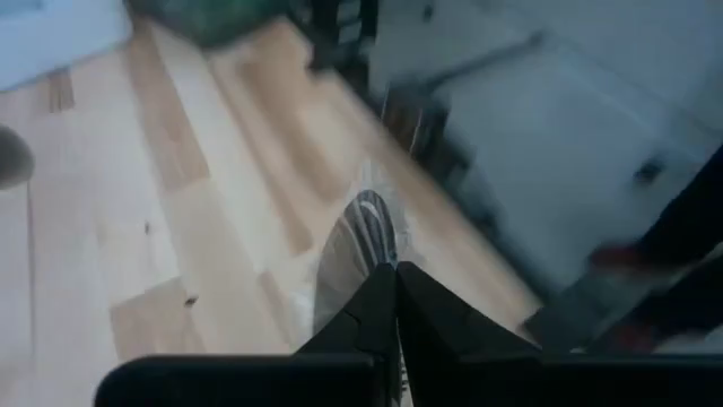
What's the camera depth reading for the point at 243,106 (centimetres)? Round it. 35 cm
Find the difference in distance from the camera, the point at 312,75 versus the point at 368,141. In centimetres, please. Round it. 6 cm
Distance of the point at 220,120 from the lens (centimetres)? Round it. 34 cm
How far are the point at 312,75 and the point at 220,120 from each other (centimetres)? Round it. 10 cm
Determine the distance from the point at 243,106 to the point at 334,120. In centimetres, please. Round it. 9 cm
